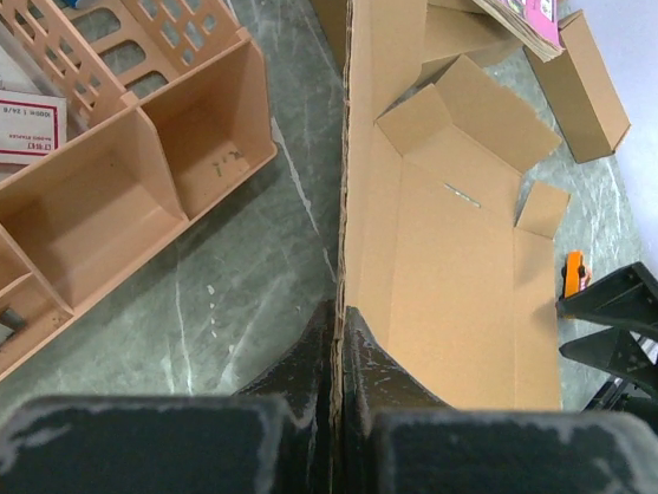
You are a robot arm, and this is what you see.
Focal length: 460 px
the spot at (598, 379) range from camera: 59.6 centimeters
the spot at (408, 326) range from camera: 39.9 centimeters
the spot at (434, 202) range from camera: 45.5 centimeters
